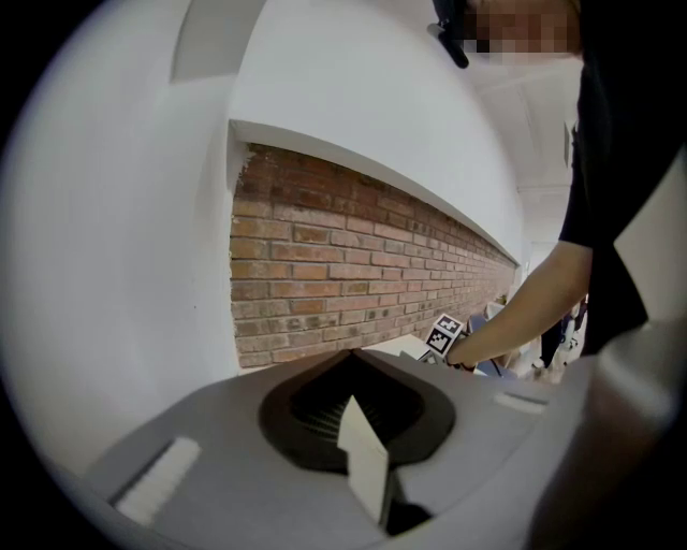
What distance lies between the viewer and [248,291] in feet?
1.417

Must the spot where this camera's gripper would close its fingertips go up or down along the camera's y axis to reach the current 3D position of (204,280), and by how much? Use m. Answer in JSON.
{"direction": "up", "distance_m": 0.042}

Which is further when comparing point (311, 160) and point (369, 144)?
point (311, 160)

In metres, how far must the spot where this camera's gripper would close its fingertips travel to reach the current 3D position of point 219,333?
0.382

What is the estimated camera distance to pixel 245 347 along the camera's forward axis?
1.457 feet

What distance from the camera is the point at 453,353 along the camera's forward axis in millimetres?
332

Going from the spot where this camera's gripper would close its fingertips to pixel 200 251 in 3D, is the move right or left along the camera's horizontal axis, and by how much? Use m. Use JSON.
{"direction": "left", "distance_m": 0.279}

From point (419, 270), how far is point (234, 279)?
790 millimetres

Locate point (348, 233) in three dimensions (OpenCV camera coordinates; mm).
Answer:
(13, -146, 559)

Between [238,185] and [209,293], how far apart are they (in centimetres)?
30.3

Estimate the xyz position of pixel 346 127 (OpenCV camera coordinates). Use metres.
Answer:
(0.004, -0.383, 0.333)

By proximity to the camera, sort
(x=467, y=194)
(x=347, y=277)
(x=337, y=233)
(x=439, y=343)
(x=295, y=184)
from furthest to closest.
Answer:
(x=467, y=194)
(x=347, y=277)
(x=337, y=233)
(x=295, y=184)
(x=439, y=343)

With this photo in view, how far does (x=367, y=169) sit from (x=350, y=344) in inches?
25.63

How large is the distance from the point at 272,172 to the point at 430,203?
0.666 metres

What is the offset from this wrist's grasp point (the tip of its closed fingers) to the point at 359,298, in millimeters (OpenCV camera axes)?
(48, 37, 514)

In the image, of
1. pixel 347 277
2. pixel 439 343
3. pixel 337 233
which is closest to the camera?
pixel 439 343

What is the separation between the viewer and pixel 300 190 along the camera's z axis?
45.6cm

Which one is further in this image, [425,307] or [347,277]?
[425,307]

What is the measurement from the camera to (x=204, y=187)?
8.92 inches

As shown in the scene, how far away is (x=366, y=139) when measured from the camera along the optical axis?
366 millimetres

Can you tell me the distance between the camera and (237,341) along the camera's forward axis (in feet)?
1.414

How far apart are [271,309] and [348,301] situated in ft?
0.905

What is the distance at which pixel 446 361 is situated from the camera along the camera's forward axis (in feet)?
1.134

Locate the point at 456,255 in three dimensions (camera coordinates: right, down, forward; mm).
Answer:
(772, -138, 984)

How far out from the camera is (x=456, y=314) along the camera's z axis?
1.135m

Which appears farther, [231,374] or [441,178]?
[441,178]

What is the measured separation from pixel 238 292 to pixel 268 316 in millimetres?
116
